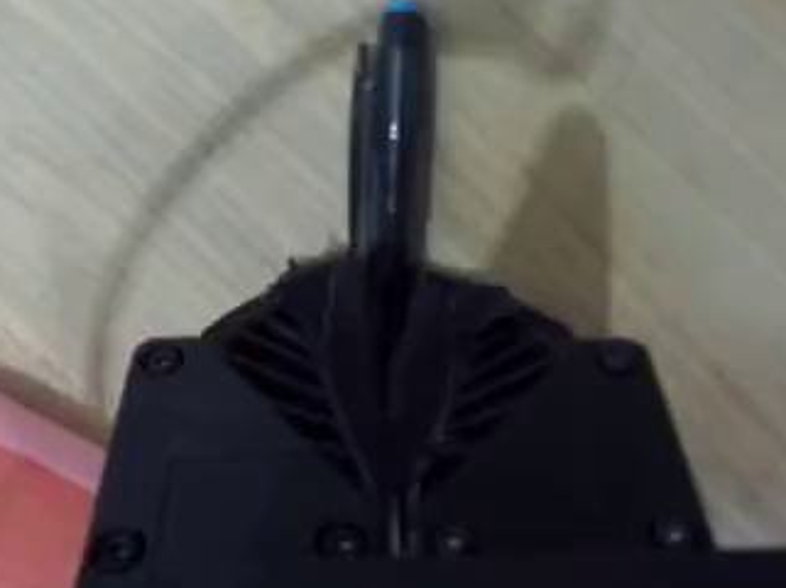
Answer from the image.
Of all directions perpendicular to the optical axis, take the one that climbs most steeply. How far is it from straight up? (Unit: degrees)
roughly 73°
